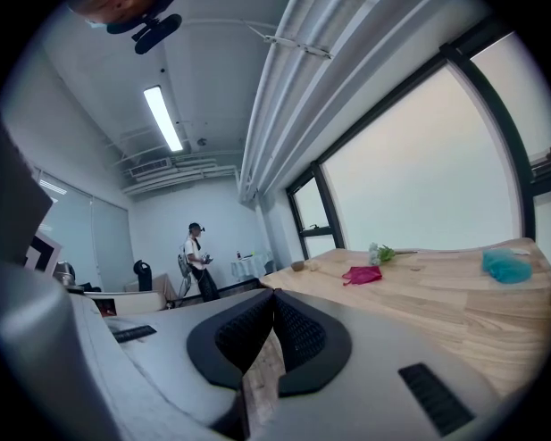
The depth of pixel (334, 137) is 114 centimeters.
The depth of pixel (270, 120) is 109 centimeters.
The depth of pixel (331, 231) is 154 centimeters.
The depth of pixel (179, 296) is 242 centimeters.
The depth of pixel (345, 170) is 127 centimeters.
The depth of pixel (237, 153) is 296 centimeters.
